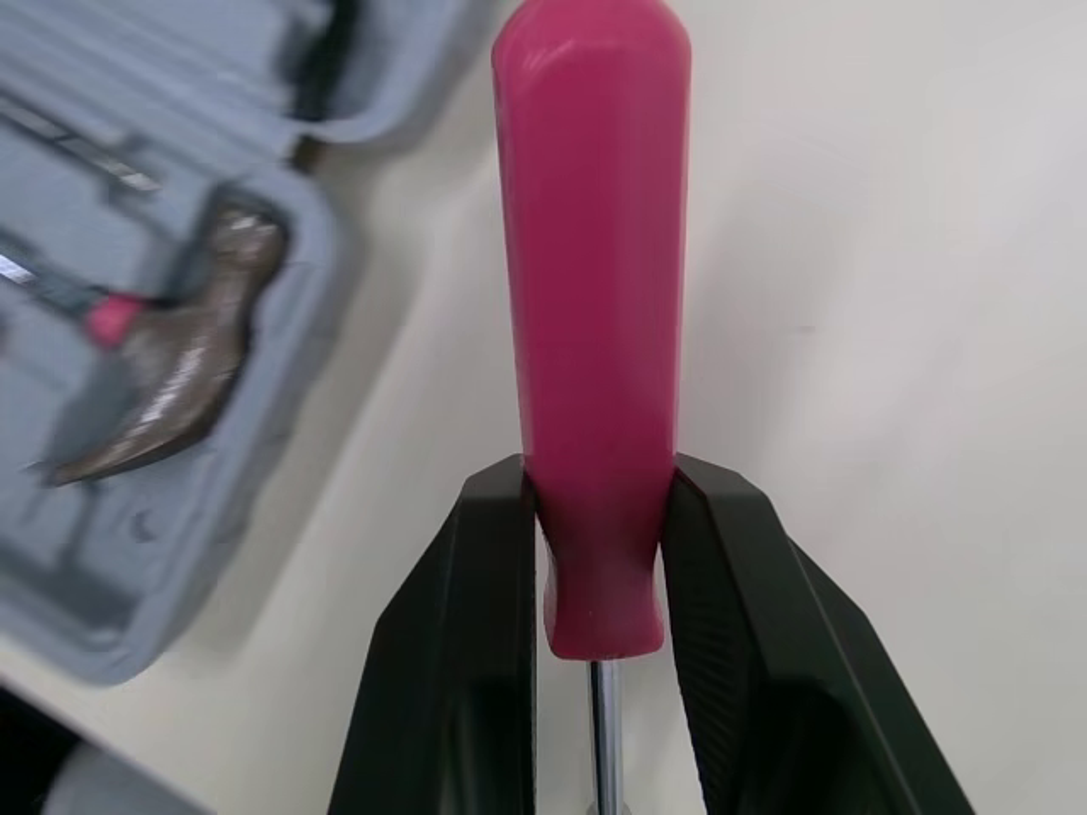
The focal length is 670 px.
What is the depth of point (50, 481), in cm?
15.0
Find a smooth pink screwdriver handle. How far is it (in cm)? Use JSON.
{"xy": [590, 72], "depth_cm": 6.8}
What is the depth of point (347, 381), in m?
0.14
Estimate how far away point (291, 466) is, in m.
0.15
